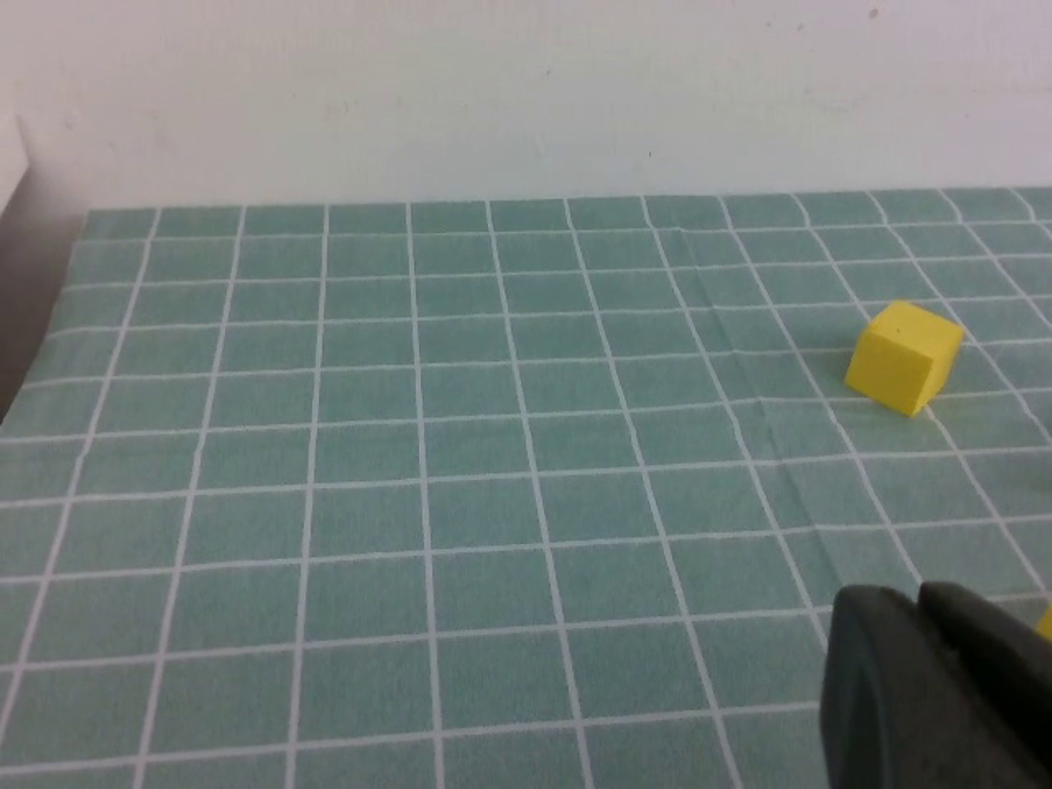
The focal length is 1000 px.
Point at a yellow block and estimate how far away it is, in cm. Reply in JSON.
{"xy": [908, 346], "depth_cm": 46.3}
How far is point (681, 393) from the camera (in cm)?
48.5
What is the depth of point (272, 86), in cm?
56.5
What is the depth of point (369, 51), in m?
0.560
